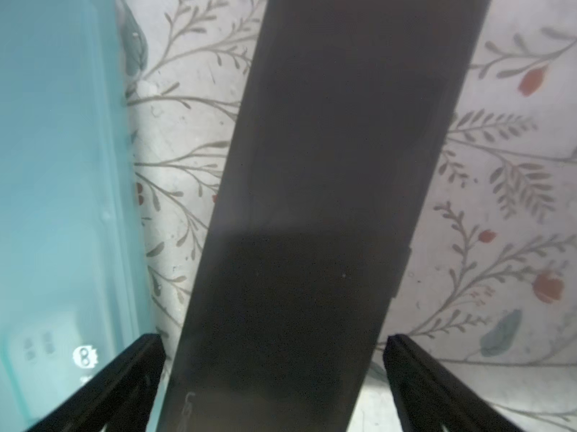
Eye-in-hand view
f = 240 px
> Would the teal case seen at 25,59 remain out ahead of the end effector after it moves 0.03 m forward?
yes
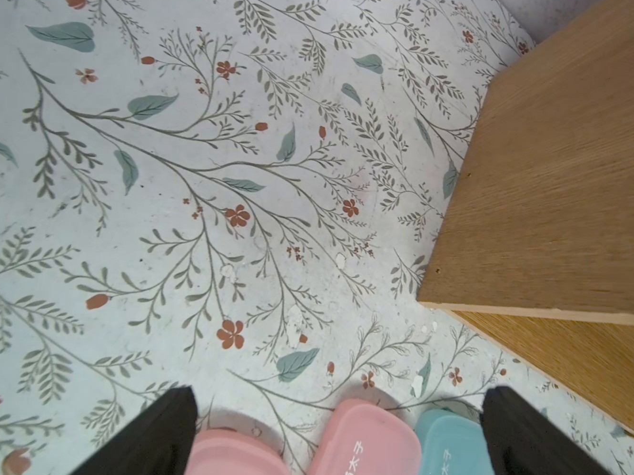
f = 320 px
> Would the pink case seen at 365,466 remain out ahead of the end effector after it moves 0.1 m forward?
no
